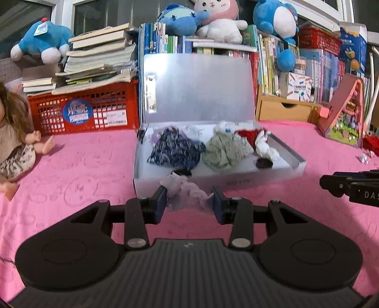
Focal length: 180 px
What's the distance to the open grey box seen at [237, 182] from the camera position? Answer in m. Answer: 0.253 m
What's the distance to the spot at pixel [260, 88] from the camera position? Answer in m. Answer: 0.505 m
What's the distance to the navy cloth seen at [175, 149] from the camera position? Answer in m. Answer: 0.298 m
